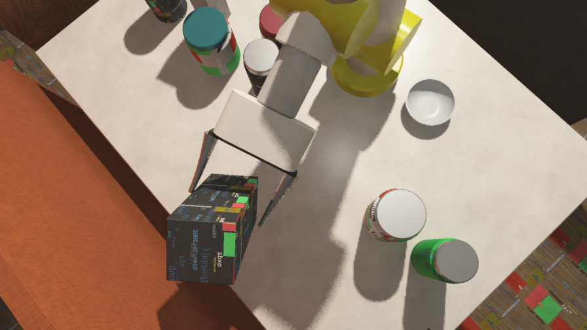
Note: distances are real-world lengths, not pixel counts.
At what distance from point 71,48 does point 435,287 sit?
79.3 cm

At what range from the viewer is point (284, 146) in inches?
18.98

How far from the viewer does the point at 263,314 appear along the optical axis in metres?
0.676

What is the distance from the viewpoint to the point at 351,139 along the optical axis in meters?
0.725

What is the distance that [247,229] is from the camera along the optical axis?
0.531 m

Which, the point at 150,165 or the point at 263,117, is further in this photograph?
the point at 150,165

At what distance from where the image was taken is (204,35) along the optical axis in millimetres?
658

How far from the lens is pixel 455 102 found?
2.292 ft

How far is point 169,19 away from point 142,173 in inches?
11.51

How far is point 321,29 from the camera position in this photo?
0.444 m

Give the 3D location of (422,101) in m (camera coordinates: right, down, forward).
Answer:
(0.229, -0.112, 0.727)

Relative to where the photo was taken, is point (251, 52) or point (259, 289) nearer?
point (251, 52)

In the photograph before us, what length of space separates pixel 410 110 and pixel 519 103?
19.3 centimetres

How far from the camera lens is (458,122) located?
721mm

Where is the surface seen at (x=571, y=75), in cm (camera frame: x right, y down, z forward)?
(75.1, -24.1, 111.1)

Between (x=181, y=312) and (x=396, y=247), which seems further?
(x=396, y=247)

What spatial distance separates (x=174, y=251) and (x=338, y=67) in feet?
1.434
